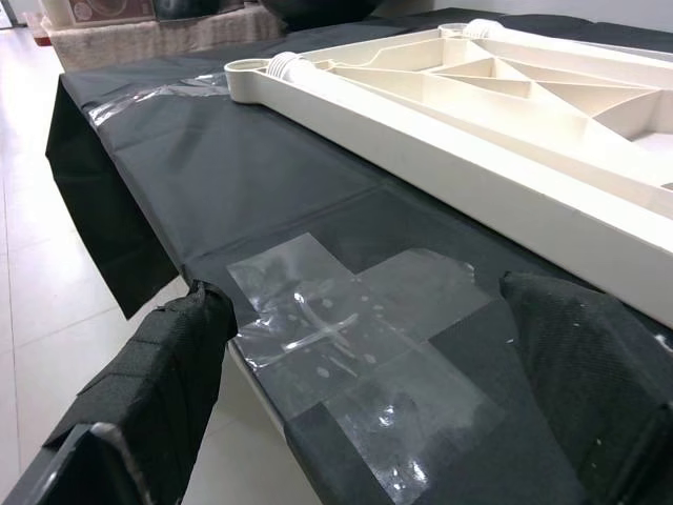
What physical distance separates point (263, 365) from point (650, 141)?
0.375 meters

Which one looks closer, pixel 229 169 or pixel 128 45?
pixel 229 169

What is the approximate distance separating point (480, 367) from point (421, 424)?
0.038 meters

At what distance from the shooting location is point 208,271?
24.8 cm

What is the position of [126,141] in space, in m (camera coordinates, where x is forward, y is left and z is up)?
(0.412, 0.212, 0.106)

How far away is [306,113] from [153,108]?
7.61 inches

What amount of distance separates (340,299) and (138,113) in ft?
1.240

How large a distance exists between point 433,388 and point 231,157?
0.278 meters

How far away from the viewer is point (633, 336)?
0.069 m

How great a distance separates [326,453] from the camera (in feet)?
0.519

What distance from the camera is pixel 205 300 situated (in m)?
0.093

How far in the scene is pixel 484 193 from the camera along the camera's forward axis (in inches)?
10.34

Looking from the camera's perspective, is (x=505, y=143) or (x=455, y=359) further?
(x=505, y=143)

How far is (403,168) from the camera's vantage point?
1.042 ft

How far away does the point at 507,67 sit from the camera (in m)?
0.451

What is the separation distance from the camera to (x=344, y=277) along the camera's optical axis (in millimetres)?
239

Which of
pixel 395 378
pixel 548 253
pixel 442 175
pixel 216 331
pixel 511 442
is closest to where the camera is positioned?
pixel 216 331

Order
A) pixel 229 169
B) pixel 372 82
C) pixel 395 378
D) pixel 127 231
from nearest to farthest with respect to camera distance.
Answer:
1. pixel 395 378
2. pixel 229 169
3. pixel 372 82
4. pixel 127 231

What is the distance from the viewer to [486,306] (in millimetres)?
213

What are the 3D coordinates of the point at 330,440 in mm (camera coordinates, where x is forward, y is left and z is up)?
(162, 6, -72)

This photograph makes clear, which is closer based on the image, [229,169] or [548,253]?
[548,253]

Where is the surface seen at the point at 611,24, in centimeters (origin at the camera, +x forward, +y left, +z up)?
(75.8, -46.8, 39.9)

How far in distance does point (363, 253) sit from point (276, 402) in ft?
0.352
